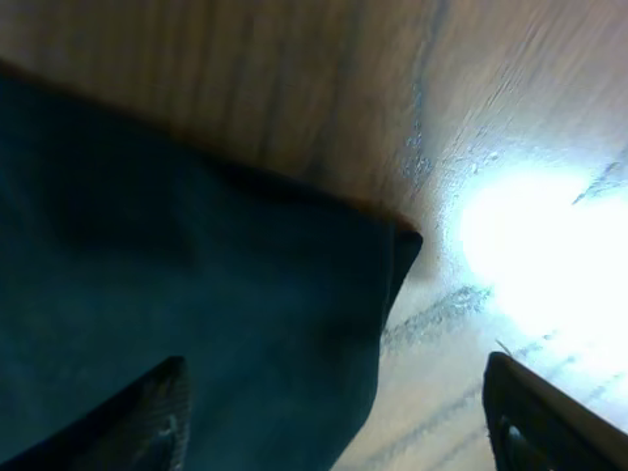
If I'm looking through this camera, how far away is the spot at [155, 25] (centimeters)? 9.4
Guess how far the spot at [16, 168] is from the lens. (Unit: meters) 0.110
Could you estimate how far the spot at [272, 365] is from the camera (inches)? 5.0
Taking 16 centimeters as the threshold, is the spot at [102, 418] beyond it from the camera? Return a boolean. False
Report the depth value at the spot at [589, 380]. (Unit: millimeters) 124
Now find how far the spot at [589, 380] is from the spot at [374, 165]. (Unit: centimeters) 9.4
